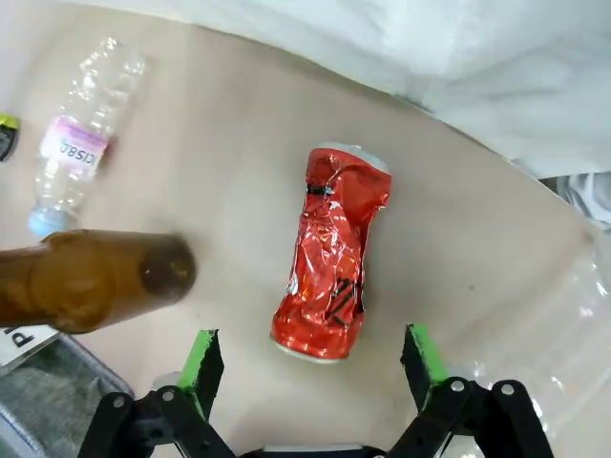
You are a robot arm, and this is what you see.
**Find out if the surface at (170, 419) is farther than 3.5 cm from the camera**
yep

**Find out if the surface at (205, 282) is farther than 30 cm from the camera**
nope

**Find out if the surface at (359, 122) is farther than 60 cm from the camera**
nope

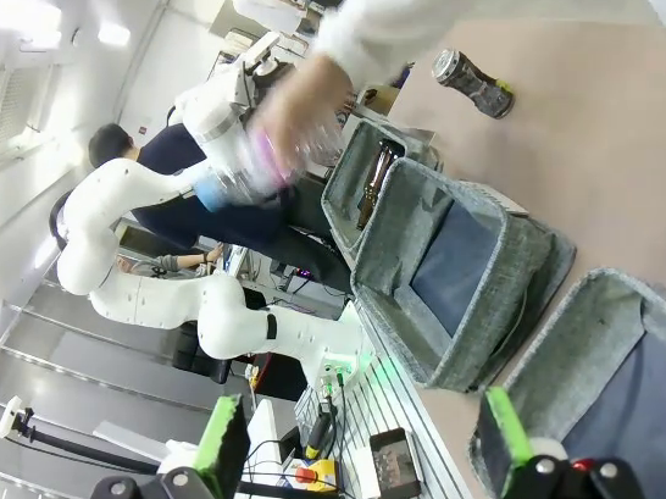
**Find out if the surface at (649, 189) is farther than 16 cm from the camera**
yep

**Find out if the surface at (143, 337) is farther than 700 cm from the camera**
nope

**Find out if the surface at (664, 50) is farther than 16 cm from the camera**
yep

